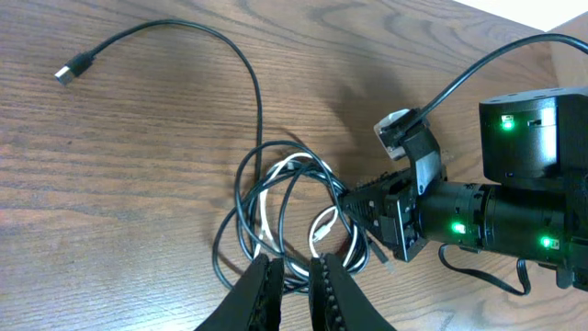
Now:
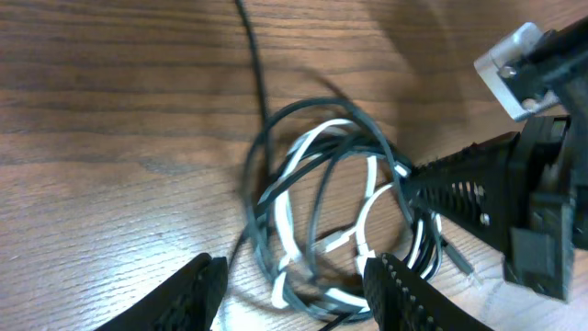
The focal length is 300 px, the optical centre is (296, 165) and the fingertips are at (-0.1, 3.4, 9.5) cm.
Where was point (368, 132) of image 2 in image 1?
[317, 163]
